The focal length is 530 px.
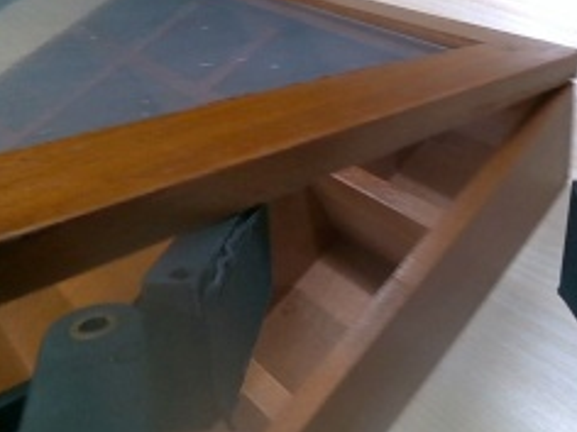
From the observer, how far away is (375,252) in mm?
196

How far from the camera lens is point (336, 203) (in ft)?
0.616

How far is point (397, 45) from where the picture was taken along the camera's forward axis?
0.192 meters

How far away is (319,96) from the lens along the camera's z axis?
0.109m

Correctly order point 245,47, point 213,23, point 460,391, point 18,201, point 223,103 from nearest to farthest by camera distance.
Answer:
1. point 18,201
2. point 223,103
3. point 460,391
4. point 245,47
5. point 213,23

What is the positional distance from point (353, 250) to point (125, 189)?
0.140 metres

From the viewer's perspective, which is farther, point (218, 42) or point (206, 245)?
point (218, 42)

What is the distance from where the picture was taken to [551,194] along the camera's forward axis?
0.595 feet

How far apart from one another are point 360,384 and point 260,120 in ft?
0.244

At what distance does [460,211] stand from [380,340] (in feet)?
0.140

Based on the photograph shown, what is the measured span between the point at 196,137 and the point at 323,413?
73 millimetres

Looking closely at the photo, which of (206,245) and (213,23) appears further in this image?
(213,23)

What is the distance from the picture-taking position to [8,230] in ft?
0.222

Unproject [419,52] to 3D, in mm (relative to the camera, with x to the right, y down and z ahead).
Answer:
(47, -59, 185)

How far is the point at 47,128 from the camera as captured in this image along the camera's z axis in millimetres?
117

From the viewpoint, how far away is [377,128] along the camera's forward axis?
9.6cm

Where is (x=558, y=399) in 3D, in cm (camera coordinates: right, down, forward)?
(8.3, 5.7, 15.5)

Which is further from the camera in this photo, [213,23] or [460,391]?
[213,23]

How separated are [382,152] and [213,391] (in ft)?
0.174

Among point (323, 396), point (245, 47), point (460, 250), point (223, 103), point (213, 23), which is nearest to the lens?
point (223, 103)

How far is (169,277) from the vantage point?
0.071 metres

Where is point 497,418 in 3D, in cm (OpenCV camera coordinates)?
(6.5, 6.3, 16.0)

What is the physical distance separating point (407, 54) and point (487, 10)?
125 millimetres
